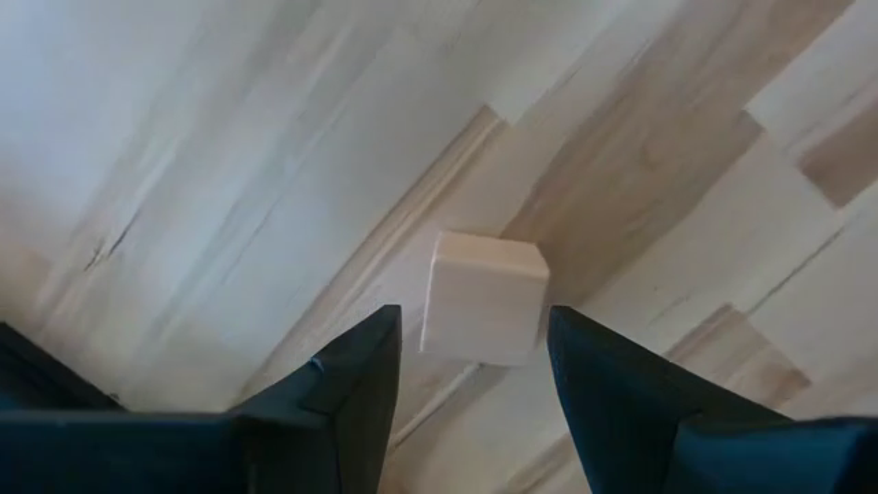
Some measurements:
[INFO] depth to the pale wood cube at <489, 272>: 12 cm
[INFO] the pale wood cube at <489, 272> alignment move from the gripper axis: right 0 cm, up 1 cm
